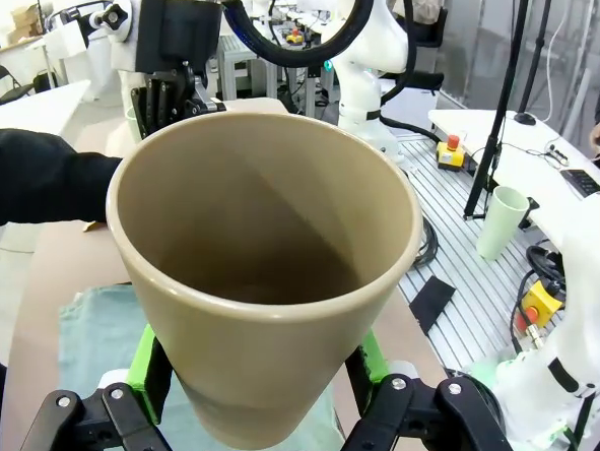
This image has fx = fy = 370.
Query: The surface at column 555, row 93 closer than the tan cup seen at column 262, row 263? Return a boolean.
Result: false
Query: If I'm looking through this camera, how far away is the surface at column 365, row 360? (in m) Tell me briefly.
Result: Around 0.114 m.
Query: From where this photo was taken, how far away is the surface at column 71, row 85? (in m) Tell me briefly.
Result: About 1.263 m.
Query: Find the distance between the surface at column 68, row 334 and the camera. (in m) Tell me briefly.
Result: Roughly 0.434 m.
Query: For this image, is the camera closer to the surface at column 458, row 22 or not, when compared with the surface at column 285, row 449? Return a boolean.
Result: false
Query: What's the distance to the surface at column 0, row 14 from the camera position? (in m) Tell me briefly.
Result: About 2.339 m from the camera.
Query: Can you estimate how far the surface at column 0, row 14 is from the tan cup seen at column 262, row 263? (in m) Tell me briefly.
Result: Around 4.261 m, point to point.
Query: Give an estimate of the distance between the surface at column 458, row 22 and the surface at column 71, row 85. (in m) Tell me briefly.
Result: ~3.517 m
